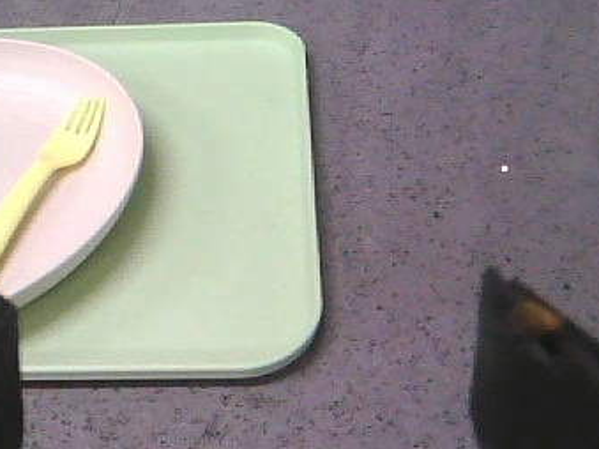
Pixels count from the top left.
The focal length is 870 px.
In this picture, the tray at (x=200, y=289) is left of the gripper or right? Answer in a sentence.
Measured against the claw, the tray at (x=200, y=289) lies left.
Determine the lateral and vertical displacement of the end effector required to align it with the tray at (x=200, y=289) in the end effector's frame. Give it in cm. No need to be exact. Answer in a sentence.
To center the tray at (x=200, y=289) on the tool axis, the gripper moves 2cm left and 14cm down.
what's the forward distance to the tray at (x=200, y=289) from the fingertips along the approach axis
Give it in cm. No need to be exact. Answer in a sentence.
Along where the gripper points, the separation between its tips and the tray at (x=200, y=289) is 24cm.
